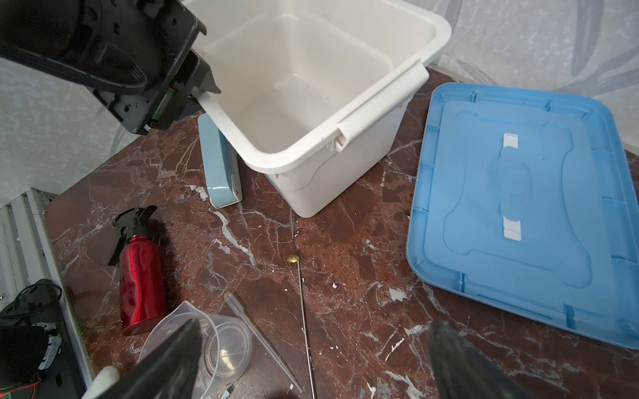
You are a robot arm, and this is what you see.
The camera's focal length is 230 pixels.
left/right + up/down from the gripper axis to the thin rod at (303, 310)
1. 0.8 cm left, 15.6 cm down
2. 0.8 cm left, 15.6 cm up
1
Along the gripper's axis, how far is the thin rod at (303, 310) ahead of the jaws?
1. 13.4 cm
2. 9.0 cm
1
